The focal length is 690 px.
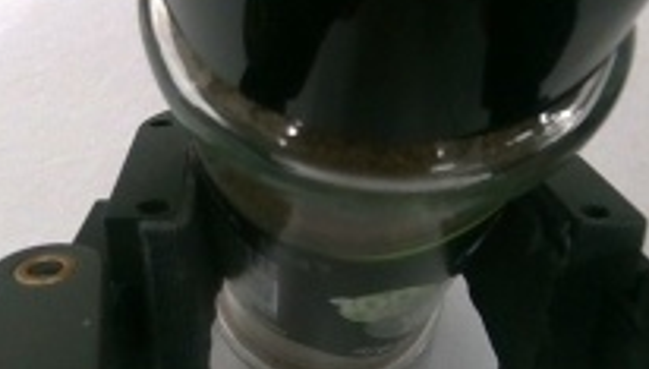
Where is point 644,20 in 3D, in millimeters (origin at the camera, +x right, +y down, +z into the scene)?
(75, -38, 166)

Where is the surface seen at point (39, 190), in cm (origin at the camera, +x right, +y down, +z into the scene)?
(-5.7, 0.1, 13.4)

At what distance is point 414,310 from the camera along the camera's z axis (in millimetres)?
79

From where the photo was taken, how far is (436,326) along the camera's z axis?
0.12m

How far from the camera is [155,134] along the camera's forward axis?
0.08m

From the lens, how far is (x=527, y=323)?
0.217ft

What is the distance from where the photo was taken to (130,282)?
0.06m

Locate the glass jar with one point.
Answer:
[370,190]

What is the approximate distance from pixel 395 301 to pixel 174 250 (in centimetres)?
2.6

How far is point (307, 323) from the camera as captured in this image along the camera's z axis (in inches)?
3.08

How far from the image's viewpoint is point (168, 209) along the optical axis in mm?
60

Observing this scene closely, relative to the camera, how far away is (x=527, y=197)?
0.07 m

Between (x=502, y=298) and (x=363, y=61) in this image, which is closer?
(x=363, y=61)

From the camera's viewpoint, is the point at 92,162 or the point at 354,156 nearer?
the point at 354,156

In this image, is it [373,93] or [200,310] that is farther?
[200,310]

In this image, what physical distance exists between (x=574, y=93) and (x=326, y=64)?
0.02 meters
